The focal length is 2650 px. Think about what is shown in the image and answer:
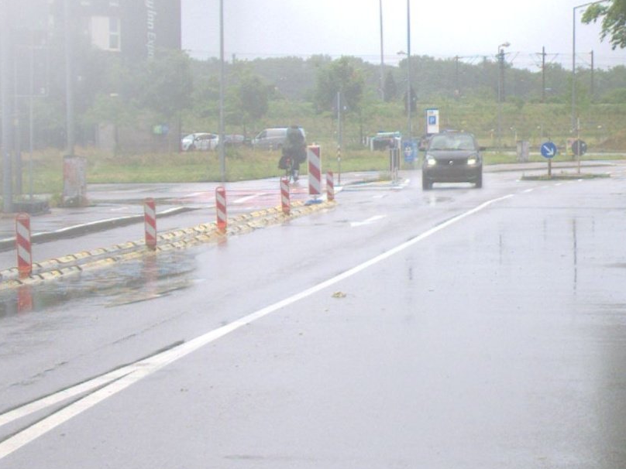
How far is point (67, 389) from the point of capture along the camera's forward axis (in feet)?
51.8

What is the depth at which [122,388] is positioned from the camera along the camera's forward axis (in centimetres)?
1565

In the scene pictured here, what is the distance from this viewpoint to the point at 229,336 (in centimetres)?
1974

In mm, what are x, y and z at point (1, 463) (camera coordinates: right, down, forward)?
(-1402, 1025, 12106)

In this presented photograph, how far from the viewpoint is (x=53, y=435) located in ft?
43.4

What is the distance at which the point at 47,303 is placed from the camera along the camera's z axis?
94.9 ft

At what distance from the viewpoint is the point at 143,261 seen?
3356 cm

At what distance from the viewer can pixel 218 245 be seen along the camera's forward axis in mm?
39637

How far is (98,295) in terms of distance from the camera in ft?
94.9

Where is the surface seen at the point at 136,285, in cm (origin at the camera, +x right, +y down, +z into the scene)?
(-221, 64, 3363)

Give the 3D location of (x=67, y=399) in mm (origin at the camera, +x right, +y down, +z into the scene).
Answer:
(-1379, 921, 15055)

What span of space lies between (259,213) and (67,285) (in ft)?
60.0

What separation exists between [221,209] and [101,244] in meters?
7.48

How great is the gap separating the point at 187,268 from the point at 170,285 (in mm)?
416

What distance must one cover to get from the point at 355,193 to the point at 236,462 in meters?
42.8

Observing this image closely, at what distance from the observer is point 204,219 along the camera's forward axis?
42.9 metres
